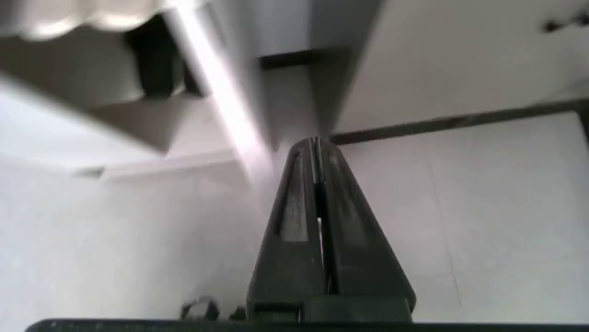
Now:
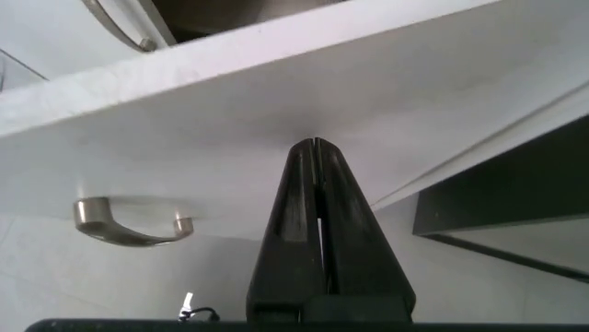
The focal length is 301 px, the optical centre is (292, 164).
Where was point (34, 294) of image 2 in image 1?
out of view
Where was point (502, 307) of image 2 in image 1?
[412, 182]
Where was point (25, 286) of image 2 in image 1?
out of view
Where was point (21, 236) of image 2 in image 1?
out of view
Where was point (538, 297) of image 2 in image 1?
[436, 162]
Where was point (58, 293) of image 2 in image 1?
out of view
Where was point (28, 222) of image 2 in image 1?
out of view
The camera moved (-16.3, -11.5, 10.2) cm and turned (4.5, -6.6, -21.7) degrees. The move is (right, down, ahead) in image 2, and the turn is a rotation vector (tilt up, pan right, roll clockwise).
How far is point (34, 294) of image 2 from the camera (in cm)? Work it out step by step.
Match in image 1: out of view, so can't triangulate
Depth ~ 98.8 cm
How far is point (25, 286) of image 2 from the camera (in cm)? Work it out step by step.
Match in image 1: out of view, so can't triangulate
Depth ~ 99.5 cm
